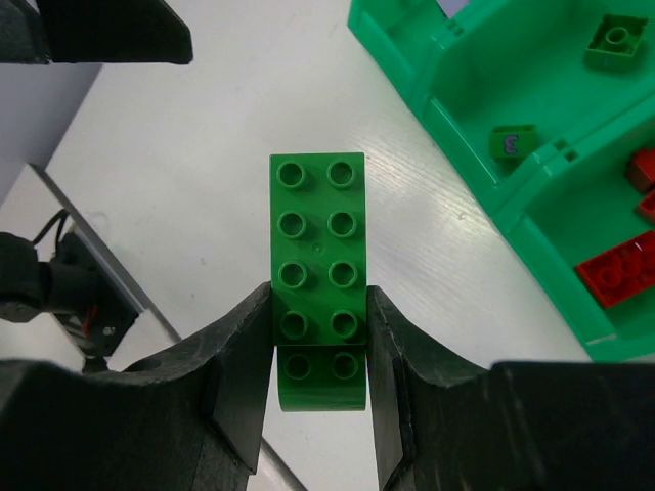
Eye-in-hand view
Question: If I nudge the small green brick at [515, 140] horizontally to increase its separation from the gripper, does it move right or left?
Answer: Right.

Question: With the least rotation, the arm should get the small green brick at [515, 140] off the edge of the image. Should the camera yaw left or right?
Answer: Left.

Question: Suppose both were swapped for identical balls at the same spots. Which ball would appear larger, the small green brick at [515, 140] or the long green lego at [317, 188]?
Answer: The long green lego.

